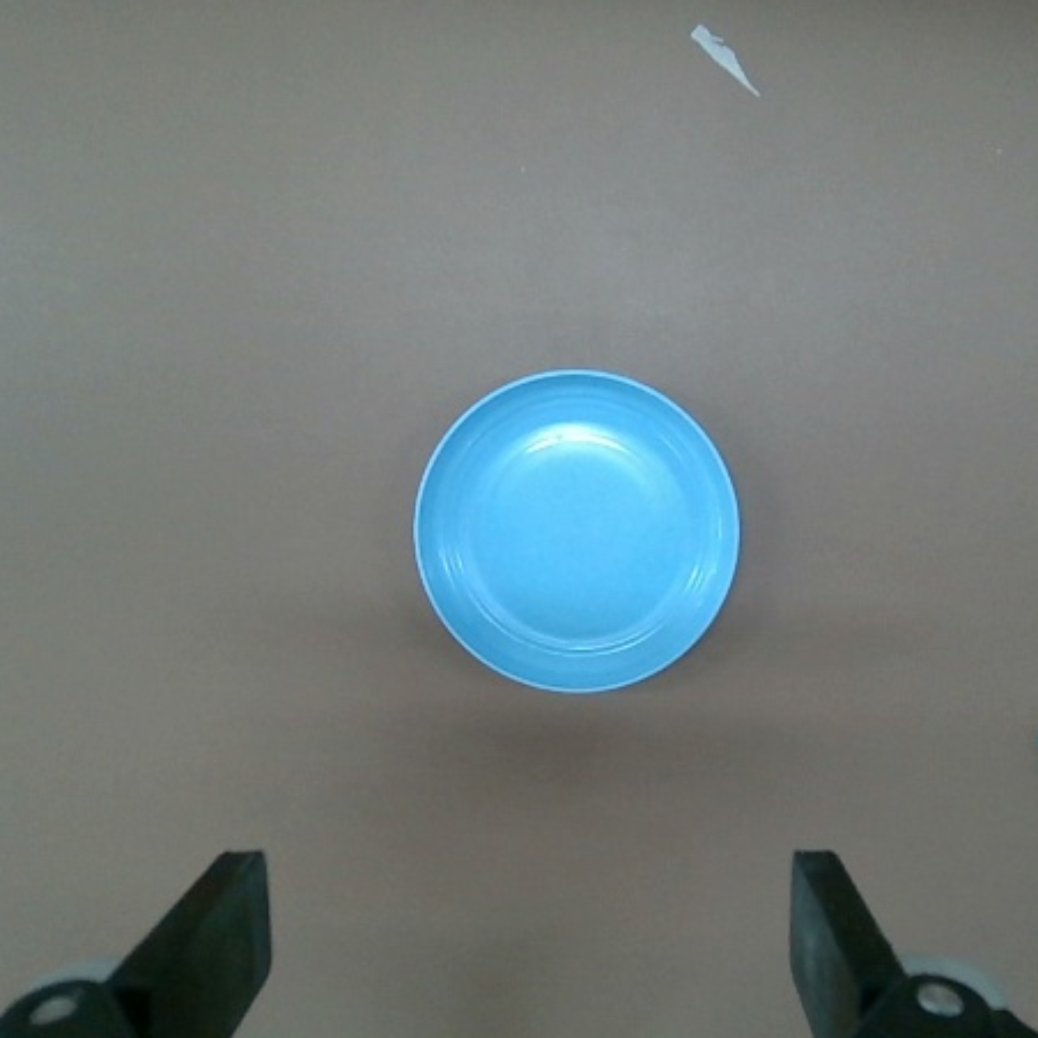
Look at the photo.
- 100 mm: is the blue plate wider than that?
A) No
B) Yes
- B)
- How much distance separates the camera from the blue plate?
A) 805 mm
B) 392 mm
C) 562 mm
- C)
